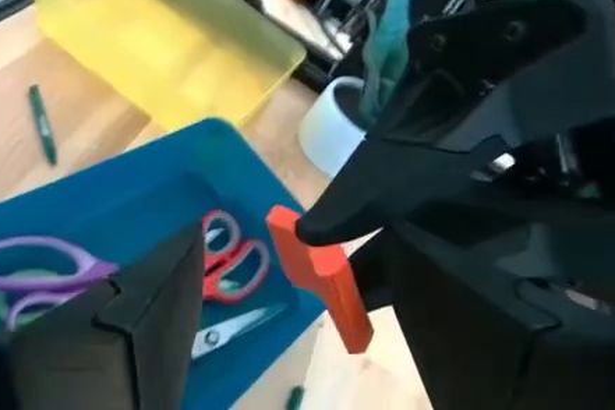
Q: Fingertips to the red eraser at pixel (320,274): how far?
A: roughly 1.1 cm
